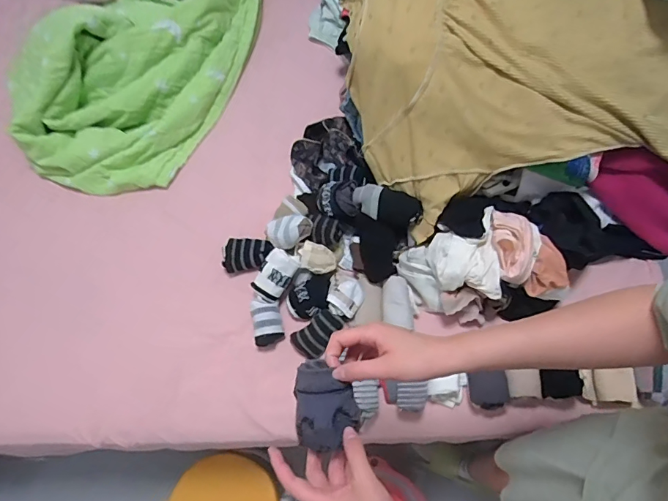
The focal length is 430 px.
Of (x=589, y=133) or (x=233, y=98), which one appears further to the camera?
(x=233, y=98)

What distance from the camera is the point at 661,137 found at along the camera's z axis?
658 mm

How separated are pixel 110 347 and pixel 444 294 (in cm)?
59.3

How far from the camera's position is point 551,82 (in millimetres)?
633

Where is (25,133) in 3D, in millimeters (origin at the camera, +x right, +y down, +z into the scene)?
(-626, -238, 893)

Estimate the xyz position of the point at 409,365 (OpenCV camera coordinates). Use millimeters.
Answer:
(70, 108, 404)

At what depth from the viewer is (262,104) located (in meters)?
1.026

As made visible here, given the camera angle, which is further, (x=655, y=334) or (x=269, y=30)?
(x=269, y=30)

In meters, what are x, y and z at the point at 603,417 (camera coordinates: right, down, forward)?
(0.343, 0.214, 0.547)

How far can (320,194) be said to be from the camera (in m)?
0.807

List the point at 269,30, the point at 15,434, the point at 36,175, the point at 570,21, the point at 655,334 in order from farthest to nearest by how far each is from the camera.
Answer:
the point at 269,30 → the point at 36,175 → the point at 15,434 → the point at 570,21 → the point at 655,334

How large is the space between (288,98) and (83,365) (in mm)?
705

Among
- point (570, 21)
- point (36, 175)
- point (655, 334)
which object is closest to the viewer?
point (655, 334)

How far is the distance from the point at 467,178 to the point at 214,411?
0.595m

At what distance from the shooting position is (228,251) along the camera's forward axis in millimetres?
837

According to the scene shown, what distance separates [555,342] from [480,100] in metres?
0.417

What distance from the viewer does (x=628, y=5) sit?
606mm

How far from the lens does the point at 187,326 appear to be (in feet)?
2.586

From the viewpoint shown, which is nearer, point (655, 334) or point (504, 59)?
point (655, 334)

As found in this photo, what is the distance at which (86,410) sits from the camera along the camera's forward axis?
29.76 inches

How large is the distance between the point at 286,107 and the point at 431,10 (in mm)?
454

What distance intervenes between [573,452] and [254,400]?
49.5cm

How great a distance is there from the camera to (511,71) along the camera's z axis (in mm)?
641
